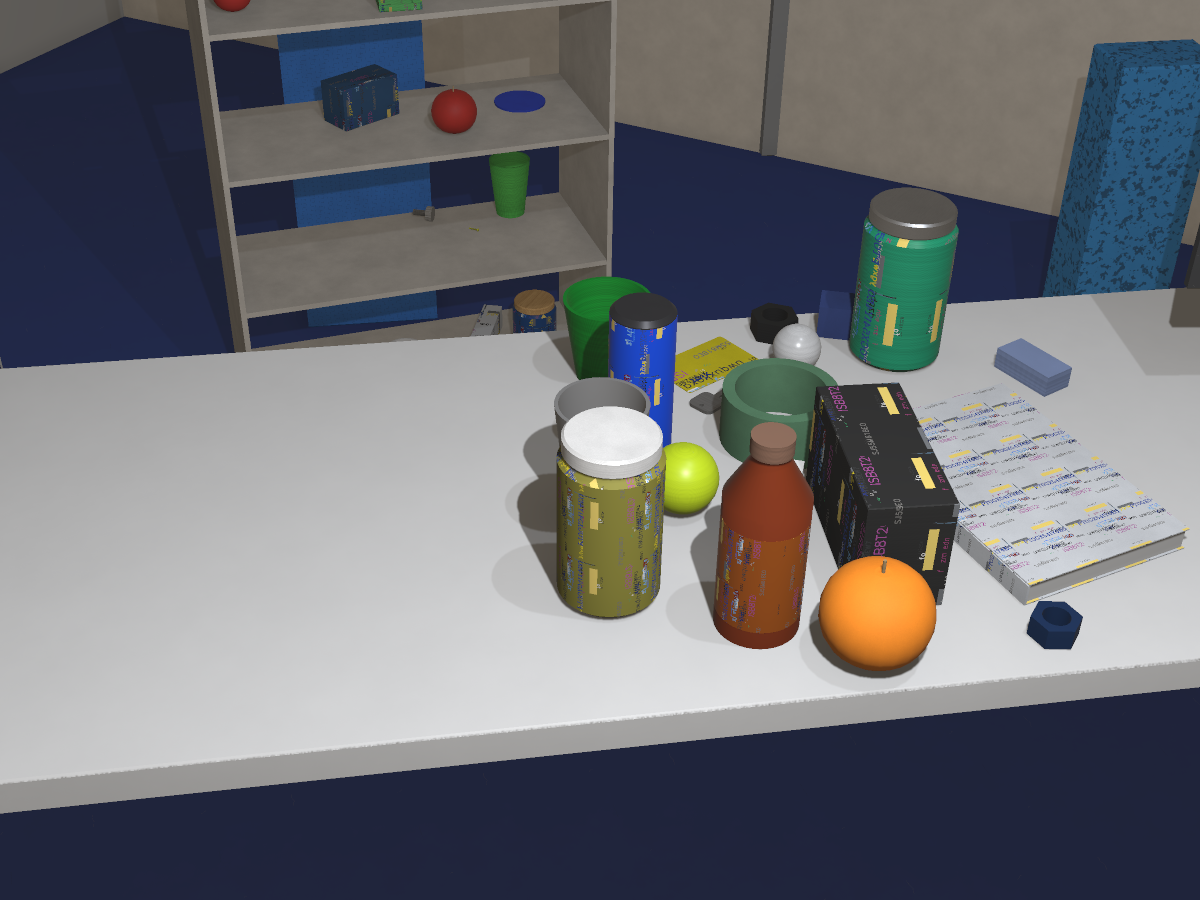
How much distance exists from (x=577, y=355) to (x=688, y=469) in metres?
0.213

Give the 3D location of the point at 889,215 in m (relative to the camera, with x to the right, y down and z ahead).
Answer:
(0.244, -0.198, 1.316)

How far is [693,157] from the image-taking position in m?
3.892

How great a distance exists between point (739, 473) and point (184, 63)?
370.0 cm

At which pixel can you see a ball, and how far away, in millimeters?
(689, 478), 1179 millimeters

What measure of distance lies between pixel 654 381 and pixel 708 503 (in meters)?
0.105

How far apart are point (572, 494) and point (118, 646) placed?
0.334 m

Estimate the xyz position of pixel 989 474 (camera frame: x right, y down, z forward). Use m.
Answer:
(0.307, 0.019, 1.231)

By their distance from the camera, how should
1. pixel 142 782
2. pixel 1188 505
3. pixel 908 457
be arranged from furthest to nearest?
1. pixel 1188 505
2. pixel 908 457
3. pixel 142 782

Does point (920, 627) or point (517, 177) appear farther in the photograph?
point (517, 177)

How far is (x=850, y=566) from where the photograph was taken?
1.060 meters

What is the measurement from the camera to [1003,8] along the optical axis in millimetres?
3460

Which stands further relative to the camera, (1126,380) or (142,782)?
(1126,380)

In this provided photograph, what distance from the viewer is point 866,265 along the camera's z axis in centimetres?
134.8

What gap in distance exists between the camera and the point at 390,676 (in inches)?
41.87

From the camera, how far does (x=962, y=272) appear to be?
3.427 m

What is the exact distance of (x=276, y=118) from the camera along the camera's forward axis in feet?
9.178

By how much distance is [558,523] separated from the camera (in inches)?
43.05
